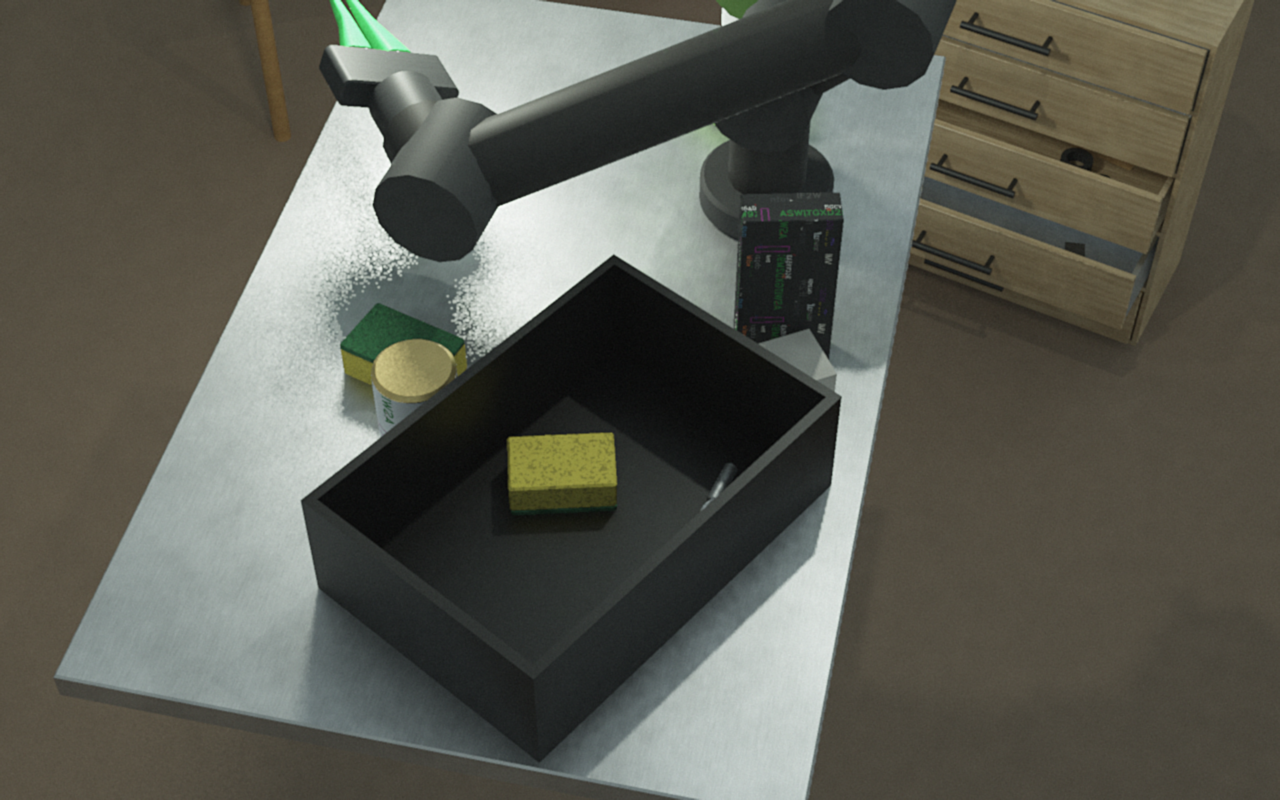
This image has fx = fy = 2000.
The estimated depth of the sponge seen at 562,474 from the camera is 6 ft.
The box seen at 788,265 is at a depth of 6 ft.
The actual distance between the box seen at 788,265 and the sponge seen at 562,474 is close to 1 ft.
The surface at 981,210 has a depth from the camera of 10 ft.
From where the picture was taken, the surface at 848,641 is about 9 ft away.
